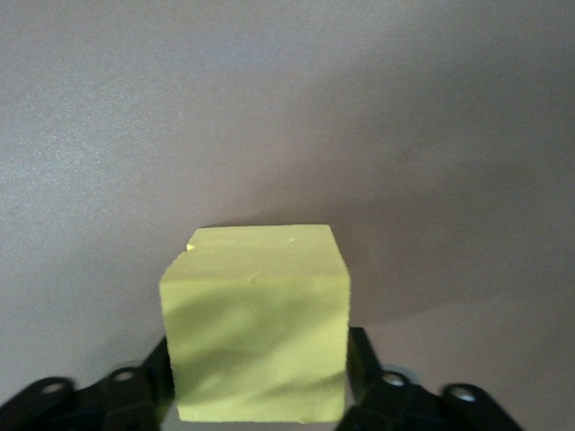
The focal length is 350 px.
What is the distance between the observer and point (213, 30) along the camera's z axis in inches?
5.55

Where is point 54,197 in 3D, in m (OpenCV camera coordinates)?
(-0.109, -0.010, 0.160)

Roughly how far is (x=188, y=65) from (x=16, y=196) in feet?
0.330

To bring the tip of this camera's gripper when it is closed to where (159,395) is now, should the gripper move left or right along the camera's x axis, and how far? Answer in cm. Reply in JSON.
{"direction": "left", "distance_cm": 3.5}

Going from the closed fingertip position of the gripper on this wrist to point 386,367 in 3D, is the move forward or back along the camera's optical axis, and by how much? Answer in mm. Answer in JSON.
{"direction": "forward", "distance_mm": 24}

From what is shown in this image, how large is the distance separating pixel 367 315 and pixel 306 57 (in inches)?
4.99

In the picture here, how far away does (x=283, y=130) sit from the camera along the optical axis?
15.3 cm

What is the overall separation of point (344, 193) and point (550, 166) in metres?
0.095

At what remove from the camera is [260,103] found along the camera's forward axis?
14.9 cm

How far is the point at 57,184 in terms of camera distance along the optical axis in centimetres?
15.8

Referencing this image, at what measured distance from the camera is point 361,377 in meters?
0.123

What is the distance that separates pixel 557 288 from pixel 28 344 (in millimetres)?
277

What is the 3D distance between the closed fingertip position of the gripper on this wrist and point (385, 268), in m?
0.069

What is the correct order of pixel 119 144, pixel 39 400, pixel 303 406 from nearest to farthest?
1. pixel 39 400
2. pixel 303 406
3. pixel 119 144

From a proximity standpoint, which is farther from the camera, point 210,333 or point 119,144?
point 119,144

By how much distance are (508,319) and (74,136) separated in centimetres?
23.0

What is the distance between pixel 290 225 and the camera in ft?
0.533

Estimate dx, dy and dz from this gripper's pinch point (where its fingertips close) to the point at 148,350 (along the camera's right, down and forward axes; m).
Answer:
(-0.065, 0.008, 0.020)

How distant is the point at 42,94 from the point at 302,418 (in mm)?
168

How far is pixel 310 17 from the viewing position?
0.460 feet

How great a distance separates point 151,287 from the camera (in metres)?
0.174

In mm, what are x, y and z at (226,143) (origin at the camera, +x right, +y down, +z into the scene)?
(-28, -34, 154)

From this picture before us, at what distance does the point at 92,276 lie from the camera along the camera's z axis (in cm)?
17.2

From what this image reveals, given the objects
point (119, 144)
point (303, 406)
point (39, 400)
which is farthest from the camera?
point (119, 144)

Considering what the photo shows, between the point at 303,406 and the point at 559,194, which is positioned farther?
the point at 559,194

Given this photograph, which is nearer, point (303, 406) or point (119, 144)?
point (303, 406)

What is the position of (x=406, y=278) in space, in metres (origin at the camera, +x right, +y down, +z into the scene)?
(0.058, 0.030, 0.174)
